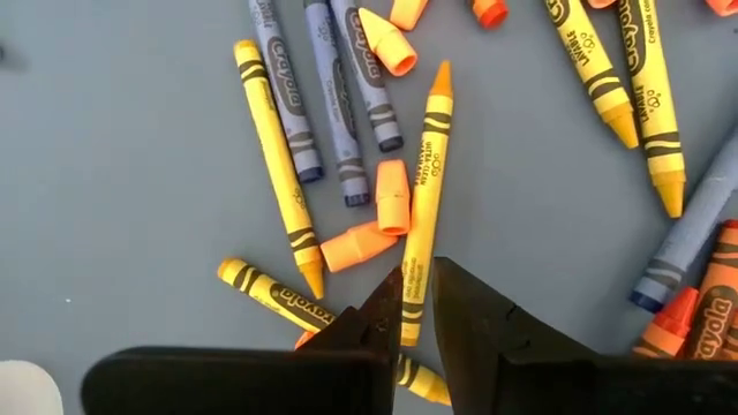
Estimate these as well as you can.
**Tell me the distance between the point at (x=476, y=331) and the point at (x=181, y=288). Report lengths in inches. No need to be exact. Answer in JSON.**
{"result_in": 4}

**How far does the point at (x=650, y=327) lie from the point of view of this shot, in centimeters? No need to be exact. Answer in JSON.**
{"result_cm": 11}

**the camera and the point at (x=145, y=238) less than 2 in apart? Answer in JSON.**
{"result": false}

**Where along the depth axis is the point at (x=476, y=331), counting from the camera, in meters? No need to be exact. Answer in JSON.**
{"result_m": 0.07}

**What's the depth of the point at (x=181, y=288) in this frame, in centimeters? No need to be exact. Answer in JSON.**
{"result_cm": 14}

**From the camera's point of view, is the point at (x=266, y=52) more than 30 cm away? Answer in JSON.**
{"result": false}

